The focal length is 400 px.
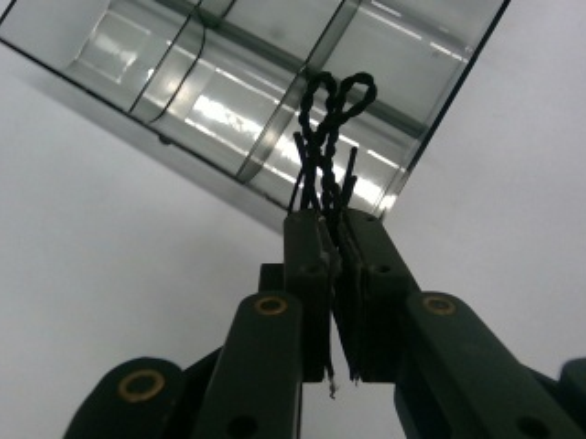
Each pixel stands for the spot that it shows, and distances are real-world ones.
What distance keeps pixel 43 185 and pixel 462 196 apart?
21.2cm

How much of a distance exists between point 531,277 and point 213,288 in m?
0.15

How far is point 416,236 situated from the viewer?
0.620 ft

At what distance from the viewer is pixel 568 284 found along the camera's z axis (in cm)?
18.1

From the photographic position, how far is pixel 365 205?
7.51 inches

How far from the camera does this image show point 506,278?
0.602ft

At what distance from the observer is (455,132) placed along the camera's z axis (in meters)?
0.19

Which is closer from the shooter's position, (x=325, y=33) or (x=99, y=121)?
(x=325, y=33)

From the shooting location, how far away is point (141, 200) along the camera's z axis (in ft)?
0.66

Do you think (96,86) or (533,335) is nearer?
(533,335)

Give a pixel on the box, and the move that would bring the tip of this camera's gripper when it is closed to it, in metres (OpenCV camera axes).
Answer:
(209,83), offset (-0.052, -0.076, 0.091)

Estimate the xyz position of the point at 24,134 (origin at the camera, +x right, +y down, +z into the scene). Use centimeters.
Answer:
(-14.3, -4.5, 21.1)

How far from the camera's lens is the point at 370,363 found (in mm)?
78

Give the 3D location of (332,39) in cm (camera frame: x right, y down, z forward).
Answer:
(1.9, -8.6, 18.8)

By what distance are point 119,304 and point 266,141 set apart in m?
0.11

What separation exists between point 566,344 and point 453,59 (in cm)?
14.3

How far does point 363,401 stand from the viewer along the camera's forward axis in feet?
0.60

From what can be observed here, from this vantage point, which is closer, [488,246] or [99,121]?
[488,246]
